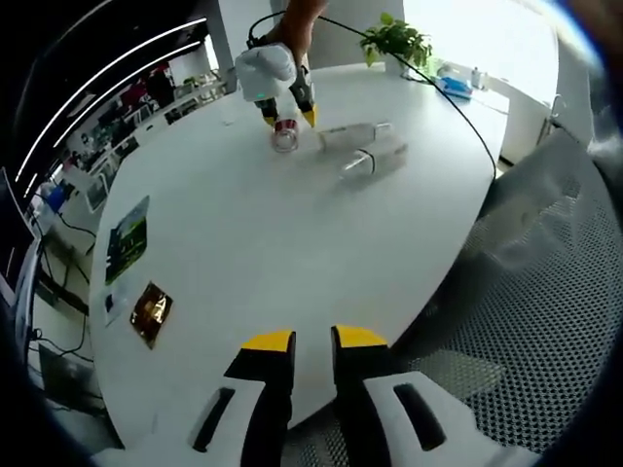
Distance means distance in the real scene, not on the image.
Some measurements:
[INFO] direct distance pixel <307, 359>–pixel <177, 114>: 427 centimetres.
[INFO] pixel <208, 386> distance from lens: 11 centimetres.
[INFO] depth of pixel <160, 155>: 45 centimetres.
[INFO] relative depth pixel <401, 195> wrt pixel <164, 343>: 8 centimetres.
[INFO] pixel <307, 359> or pixel <238, 253> farther away: Pixel <238, 253>.
[INFO] Distance (pixel <164, 343>, pixel <160, 155>): 56 centimetres.
[INFO] distance from camera to pixel <177, 114>: 270 centimetres.
